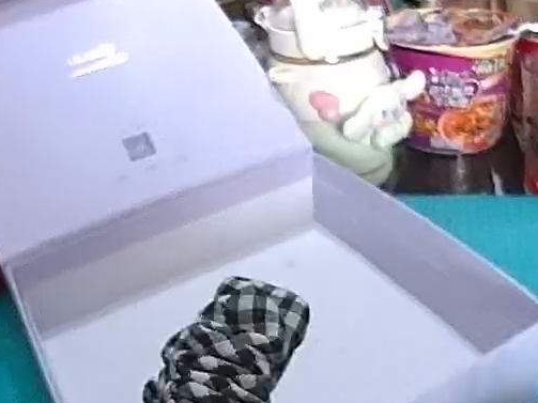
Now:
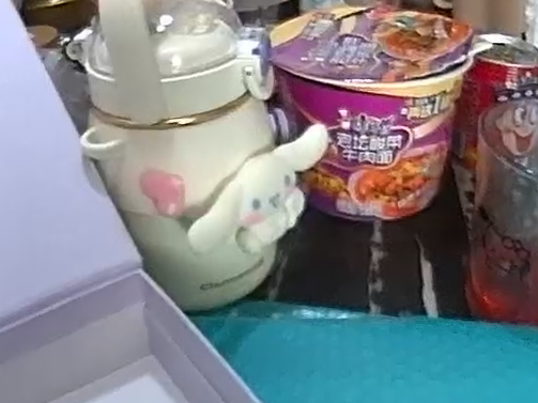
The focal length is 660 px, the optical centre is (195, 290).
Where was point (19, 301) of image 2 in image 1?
[236, 166]
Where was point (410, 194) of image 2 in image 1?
[482, 132]
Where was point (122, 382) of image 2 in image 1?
[298, 234]
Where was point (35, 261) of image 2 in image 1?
[245, 143]
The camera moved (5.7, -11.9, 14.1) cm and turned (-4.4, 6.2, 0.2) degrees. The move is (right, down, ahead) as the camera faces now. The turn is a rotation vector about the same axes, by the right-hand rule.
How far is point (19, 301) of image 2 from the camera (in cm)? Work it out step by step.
Match in image 1: (236, 166)
Lens distortion: small
With the camera's turn undone = (236, 166) rotated by (4.4, -6.2, -0.2) degrees = (164, 113)
Shift in y = 113 − 301 = -188 px
Pixels from centre = 113 − 290 = -177 px
Depth = (focal length × move down − pixels from centre × move ahead) ÷ shift = (660 × (-11.9) − (-177) × 14.1) ÷ (-188) = (-7854 − (-2495.7)) ÷ (-188) = -5358.3 ÷ (-188) = 28.5 cm
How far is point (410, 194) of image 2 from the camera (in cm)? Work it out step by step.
Match in image 1: (482, 132)
Lens distortion: too large to triangulate
Depth ≈ 39.7 cm
